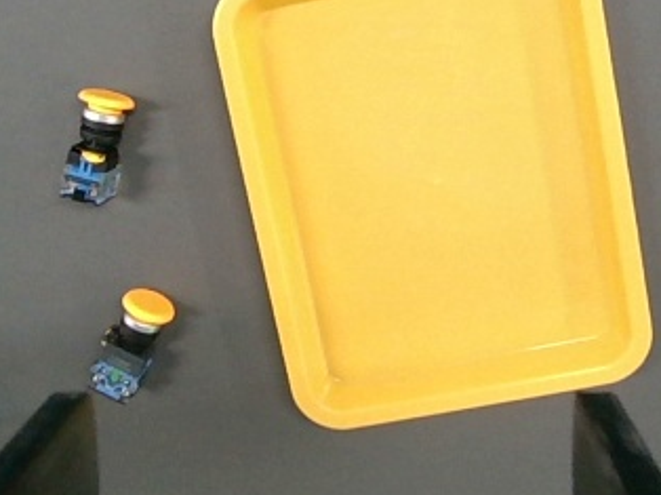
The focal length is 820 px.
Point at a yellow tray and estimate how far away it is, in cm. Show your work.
Location: (424, 104)
Edges: (250, 207), (622, 144)
Size in the image = √((622 - 250)² + (207 - 144)²) = 377 px
True size ≈ 26.4 cm
Depth = focal length × true size / size in the image = 820 × 26.4 / 377 = 57.4 cm
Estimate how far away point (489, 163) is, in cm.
59.5
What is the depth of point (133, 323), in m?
0.599
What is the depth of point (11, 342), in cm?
62.9
